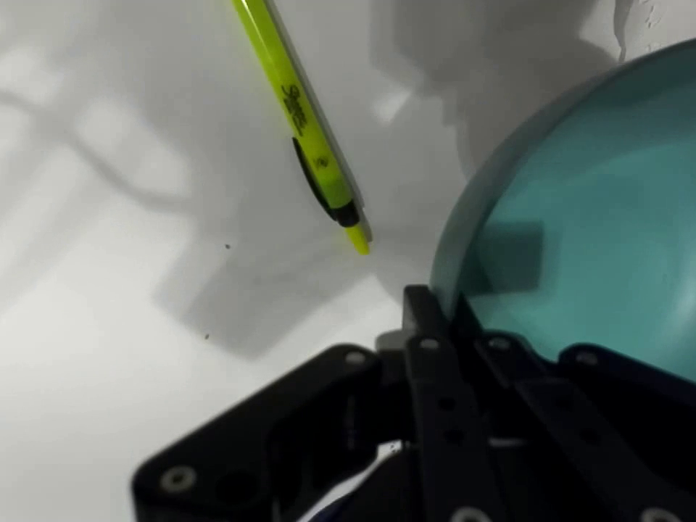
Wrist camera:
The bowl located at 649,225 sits 0.20 m from the camera.
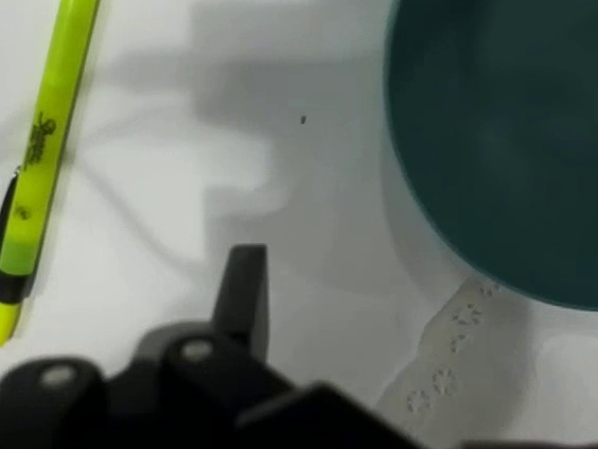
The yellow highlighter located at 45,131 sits 0.30 m from the camera.
